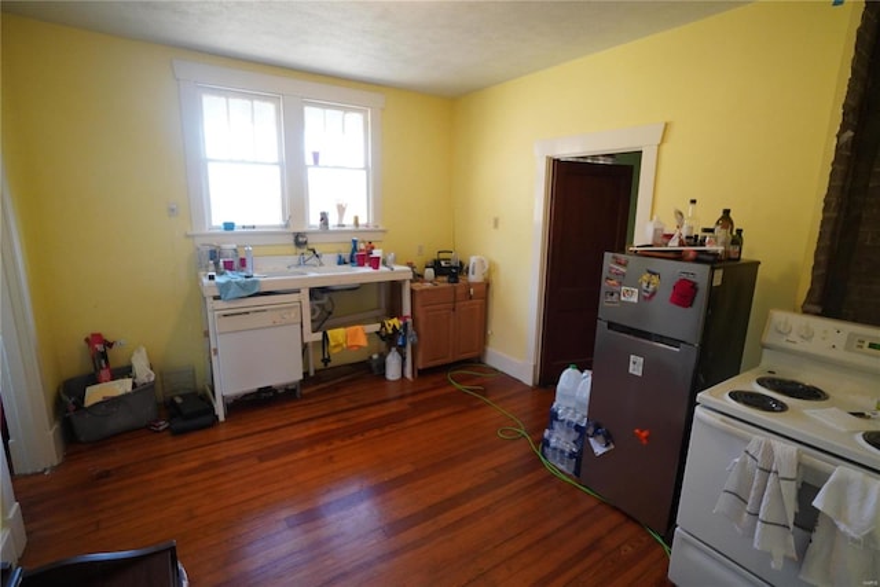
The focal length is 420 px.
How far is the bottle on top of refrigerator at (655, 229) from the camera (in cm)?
225.8
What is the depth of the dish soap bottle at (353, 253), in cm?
384.2
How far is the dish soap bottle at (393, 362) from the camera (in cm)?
383.8
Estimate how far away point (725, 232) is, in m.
1.995
